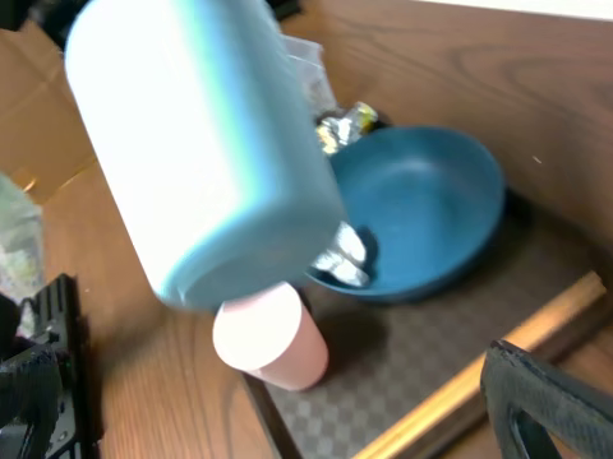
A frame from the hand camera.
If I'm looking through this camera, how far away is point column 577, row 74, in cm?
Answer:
45.6
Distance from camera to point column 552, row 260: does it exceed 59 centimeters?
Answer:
No.
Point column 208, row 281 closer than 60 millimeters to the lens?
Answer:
No.
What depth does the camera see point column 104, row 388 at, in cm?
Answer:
46.7
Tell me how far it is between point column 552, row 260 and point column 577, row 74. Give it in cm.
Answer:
23.6
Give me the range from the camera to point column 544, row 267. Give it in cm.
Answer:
34.5
